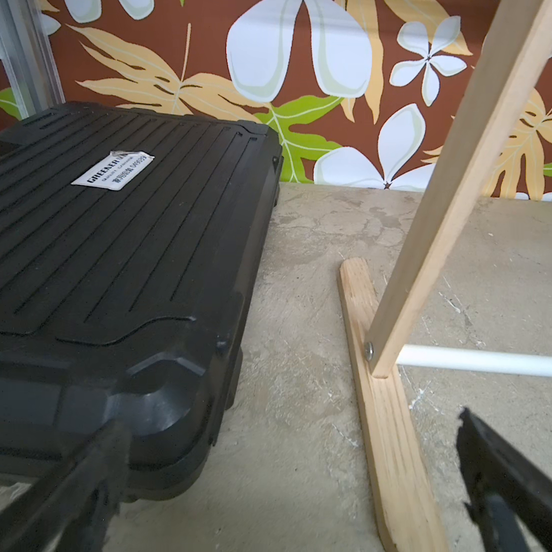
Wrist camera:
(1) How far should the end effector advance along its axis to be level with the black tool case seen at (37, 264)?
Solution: 4.1 in in the pointing direction.
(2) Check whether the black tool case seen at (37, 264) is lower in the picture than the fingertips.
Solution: No.
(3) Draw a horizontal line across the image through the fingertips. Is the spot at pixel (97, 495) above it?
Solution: No.
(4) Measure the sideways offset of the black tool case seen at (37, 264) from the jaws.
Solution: Just about 5.8 in left.
